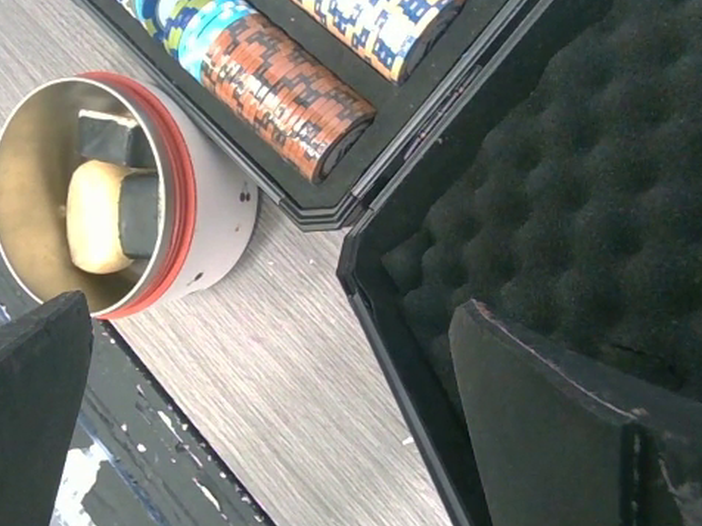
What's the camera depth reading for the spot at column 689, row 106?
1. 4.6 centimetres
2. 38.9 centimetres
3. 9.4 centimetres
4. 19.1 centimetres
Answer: 4. 19.1 centimetres
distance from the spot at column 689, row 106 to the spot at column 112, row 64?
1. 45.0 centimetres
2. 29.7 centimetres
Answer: 2. 29.7 centimetres
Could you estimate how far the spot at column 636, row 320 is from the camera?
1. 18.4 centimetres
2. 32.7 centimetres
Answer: 1. 18.4 centimetres
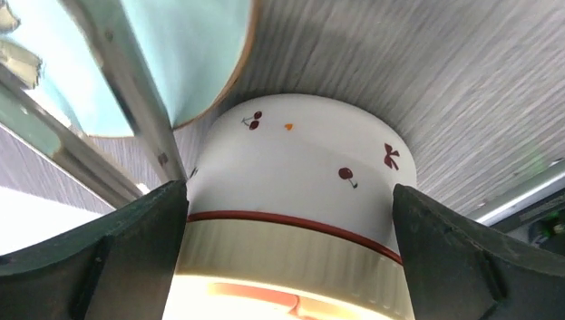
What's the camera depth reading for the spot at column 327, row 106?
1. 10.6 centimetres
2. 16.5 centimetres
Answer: 2. 16.5 centimetres
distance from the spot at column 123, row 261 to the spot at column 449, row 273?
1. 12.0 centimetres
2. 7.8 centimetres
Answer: 2. 7.8 centimetres
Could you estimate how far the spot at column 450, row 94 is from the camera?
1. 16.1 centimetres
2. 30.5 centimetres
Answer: 1. 16.1 centimetres
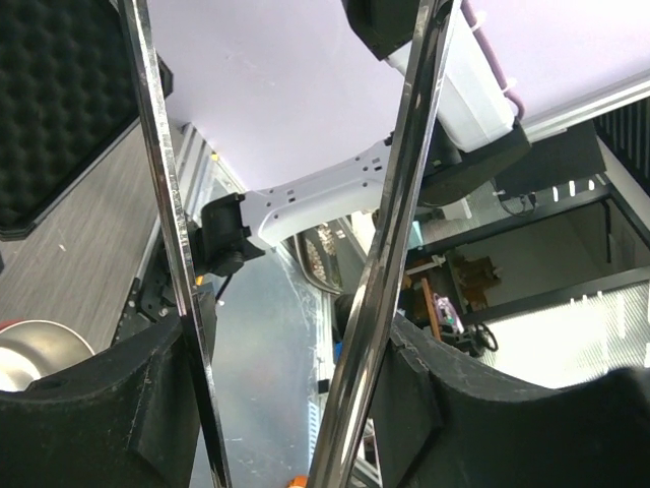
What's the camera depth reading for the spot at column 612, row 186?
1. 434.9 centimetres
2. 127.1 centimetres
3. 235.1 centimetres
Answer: 1. 434.9 centimetres
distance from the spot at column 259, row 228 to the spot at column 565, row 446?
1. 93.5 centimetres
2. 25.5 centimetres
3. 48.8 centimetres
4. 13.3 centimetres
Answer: 3. 48.8 centimetres
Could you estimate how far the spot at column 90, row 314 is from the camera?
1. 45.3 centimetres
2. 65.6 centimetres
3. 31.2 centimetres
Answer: 1. 45.3 centimetres
